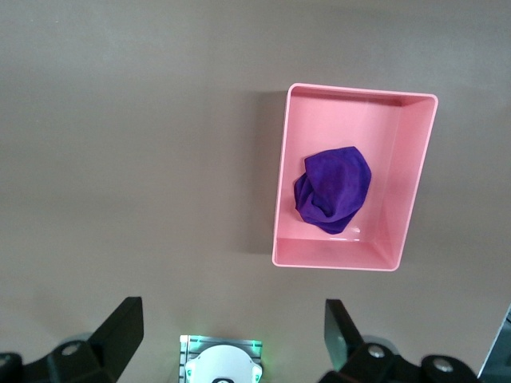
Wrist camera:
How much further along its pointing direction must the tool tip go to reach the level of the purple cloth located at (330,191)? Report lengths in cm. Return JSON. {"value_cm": 41.5}
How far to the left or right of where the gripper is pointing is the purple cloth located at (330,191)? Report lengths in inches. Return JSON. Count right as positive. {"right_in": 6.0}
